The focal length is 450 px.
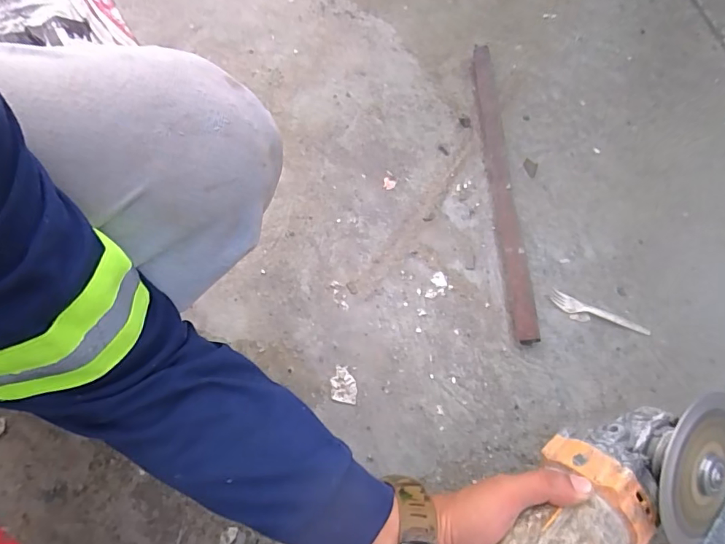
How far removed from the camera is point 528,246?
0.692 metres

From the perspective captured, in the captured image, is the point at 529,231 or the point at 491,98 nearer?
the point at 529,231

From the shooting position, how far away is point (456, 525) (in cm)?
29.9

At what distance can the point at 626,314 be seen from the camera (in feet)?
2.122

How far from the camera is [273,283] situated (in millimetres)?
650

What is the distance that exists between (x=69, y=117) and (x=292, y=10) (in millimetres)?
799

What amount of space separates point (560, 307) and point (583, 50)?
54.2 centimetres

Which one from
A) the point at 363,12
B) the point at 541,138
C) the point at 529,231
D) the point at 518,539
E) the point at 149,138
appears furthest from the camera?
the point at 363,12

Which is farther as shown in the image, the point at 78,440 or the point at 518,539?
the point at 78,440

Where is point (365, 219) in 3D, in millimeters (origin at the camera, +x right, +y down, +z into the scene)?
(4, -82, 705)

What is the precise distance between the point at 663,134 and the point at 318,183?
24.23 inches

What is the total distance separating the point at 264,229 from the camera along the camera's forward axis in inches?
27.16

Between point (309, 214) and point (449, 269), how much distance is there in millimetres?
230

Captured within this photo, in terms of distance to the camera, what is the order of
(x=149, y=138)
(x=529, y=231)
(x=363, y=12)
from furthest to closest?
1. (x=363, y=12)
2. (x=529, y=231)
3. (x=149, y=138)

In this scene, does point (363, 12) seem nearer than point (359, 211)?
No

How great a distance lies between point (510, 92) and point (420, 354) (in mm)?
524

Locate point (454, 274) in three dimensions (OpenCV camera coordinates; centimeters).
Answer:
(13.6, 0.4, 67.0)

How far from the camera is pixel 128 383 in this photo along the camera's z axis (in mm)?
264

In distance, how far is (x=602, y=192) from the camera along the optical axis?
0.746 meters

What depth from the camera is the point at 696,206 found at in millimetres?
732

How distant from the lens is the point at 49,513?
512 millimetres

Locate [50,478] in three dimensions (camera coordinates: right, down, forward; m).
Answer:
(-0.362, 0.239, 0.525)

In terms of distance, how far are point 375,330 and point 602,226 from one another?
404 mm
